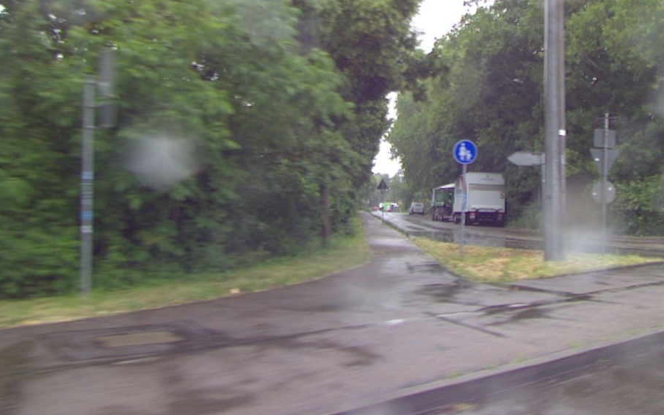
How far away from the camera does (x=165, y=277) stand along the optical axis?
11839mm

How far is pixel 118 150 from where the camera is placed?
34.6 feet

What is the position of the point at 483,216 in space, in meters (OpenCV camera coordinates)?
(10.51, 0.57, 50.27)

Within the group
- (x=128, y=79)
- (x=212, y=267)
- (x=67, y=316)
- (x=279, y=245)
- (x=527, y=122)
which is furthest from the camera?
(x=527, y=122)

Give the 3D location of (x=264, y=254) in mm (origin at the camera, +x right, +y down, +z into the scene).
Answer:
(-1565, 1033, 16825)

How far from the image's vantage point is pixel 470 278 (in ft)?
44.9

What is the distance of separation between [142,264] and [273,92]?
342 centimetres

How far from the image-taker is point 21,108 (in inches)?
432

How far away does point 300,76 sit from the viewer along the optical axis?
12072 mm

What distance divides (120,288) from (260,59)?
4303 mm

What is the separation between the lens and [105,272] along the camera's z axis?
35.5ft

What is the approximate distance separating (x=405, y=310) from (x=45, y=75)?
263 inches

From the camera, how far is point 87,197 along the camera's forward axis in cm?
1118

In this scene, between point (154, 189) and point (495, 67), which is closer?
point (154, 189)

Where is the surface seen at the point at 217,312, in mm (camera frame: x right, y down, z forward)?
(-1362, 1206, 8771)

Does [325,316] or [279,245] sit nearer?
[325,316]

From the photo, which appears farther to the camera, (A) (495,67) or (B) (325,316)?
(A) (495,67)

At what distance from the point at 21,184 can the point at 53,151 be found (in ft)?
3.37

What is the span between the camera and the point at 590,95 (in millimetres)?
39133

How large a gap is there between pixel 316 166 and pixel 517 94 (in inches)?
1331

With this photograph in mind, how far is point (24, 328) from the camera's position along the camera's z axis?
7.73 metres

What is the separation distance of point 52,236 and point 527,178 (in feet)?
119

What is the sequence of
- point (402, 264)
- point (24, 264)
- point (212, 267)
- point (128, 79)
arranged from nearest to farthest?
point (24, 264), point (128, 79), point (212, 267), point (402, 264)
